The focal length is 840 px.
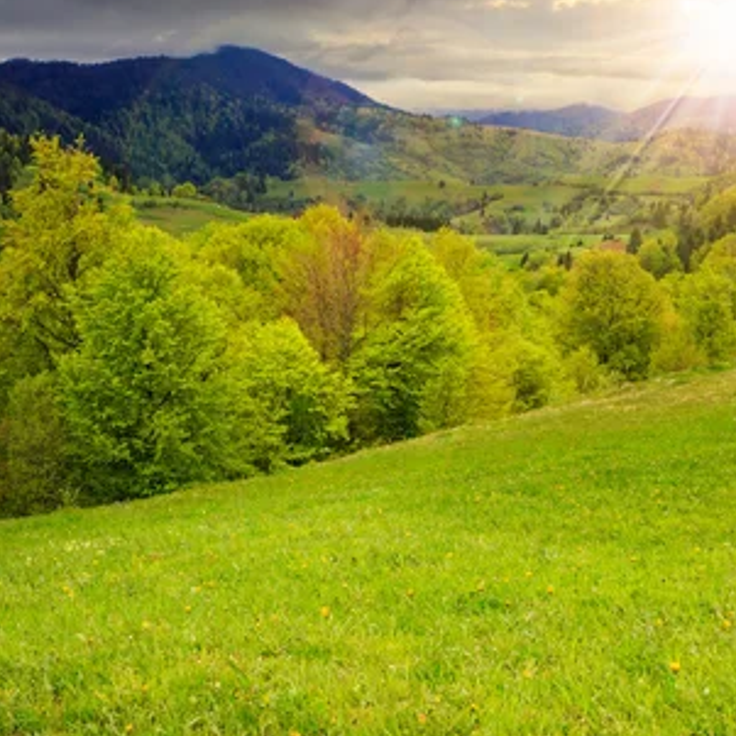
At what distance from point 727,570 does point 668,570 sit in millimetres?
915

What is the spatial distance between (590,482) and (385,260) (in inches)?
1593

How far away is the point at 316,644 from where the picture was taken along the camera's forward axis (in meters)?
10.7

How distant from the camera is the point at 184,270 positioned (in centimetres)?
5080

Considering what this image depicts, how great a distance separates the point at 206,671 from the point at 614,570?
25.7 feet

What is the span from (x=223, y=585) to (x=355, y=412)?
4560cm

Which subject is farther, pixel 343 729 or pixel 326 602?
pixel 326 602

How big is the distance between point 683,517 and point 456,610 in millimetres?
9573

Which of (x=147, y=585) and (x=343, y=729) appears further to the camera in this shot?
(x=147, y=585)

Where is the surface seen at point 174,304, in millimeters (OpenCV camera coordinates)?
(-9957, -3333, 42988)

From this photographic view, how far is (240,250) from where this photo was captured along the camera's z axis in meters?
73.6

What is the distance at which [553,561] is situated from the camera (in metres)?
15.9

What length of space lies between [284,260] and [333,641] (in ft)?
189

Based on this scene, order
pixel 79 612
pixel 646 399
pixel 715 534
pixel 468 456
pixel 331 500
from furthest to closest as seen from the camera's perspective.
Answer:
pixel 646 399
pixel 468 456
pixel 331 500
pixel 715 534
pixel 79 612

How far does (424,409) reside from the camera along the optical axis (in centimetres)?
5948

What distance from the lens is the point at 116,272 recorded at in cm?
4126

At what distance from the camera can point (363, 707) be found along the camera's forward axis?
8564 millimetres

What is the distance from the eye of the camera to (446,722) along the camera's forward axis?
8187 millimetres

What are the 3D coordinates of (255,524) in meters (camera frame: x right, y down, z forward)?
(-2.97, 4.00, 22.64)

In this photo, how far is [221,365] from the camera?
48.1 metres

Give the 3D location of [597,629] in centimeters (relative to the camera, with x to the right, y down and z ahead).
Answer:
(286, 322, 1120)

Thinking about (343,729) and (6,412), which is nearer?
(343,729)

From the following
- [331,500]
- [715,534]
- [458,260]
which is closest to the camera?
[715,534]
